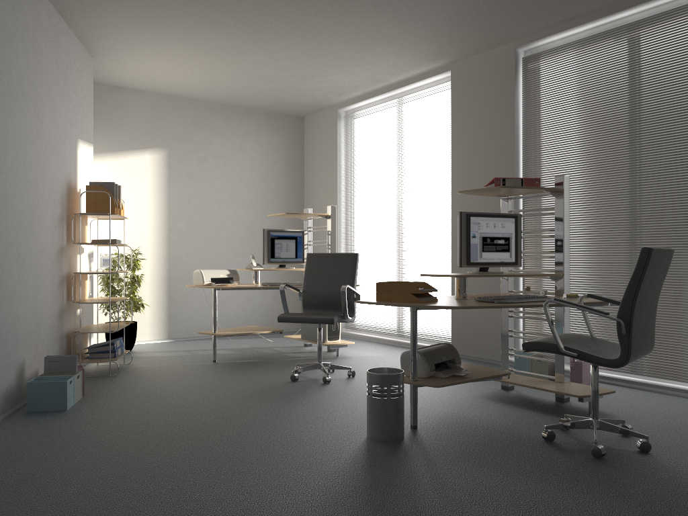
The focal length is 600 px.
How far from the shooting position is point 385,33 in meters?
5.29

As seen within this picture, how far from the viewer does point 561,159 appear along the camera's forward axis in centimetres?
516

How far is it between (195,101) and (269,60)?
71.4 inches

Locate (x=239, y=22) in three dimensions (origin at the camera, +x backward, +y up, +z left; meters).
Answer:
(-5.03, 1.99, 0.88)

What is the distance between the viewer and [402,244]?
268 inches

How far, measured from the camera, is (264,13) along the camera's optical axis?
4.84 m

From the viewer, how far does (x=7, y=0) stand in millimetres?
3800

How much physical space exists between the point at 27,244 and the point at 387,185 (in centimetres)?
417

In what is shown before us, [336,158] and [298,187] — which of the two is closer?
[336,158]

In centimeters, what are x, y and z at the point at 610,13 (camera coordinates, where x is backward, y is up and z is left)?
(-473, 194, -211)

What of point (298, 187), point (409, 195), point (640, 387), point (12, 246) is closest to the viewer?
point (12, 246)

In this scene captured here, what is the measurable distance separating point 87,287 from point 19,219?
1538 millimetres

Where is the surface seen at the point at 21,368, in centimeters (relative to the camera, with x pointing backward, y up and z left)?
(-405, -75, 219)

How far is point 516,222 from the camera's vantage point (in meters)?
4.16

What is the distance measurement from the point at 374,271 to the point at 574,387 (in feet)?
11.6

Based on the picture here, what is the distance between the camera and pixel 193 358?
595 cm

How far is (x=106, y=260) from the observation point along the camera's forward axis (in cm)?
532

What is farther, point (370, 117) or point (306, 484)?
point (370, 117)

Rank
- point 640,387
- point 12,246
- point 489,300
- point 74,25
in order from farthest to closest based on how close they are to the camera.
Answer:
point 74,25
point 640,387
point 12,246
point 489,300

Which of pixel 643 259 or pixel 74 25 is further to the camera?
pixel 74 25

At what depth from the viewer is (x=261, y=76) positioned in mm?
6508

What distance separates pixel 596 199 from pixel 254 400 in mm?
3169

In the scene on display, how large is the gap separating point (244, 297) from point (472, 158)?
355cm
